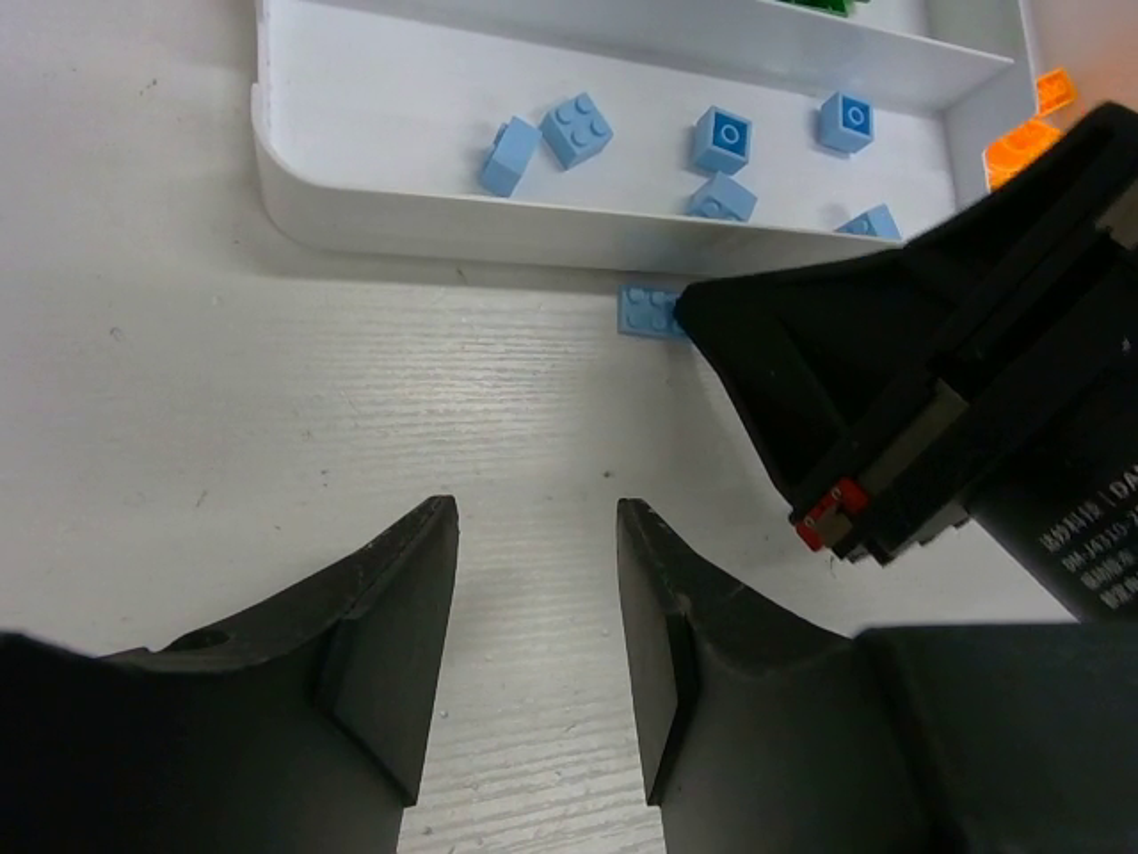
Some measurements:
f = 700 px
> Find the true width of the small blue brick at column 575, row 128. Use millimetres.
18 mm
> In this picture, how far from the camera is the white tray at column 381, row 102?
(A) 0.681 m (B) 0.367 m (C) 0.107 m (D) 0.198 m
(D)
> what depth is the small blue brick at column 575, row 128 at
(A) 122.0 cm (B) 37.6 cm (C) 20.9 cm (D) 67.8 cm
(C)
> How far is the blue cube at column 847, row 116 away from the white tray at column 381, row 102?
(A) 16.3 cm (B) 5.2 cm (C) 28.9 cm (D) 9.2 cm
(A)
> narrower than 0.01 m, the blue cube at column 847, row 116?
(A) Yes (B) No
(B)
